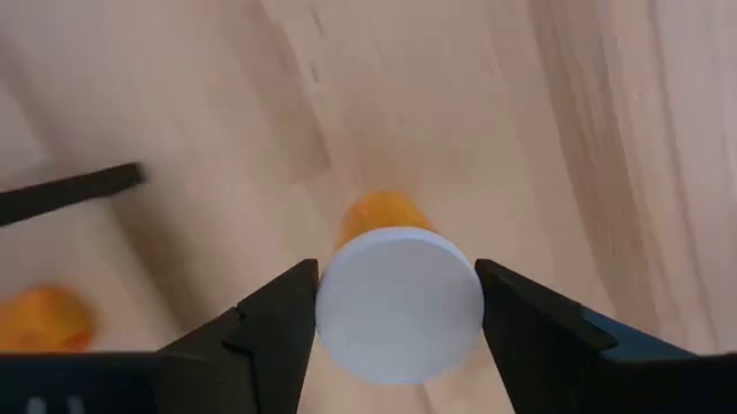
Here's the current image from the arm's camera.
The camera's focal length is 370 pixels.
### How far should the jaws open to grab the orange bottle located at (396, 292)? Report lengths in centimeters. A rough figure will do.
4 centimeters

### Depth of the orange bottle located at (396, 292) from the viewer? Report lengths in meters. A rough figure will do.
0.09 meters

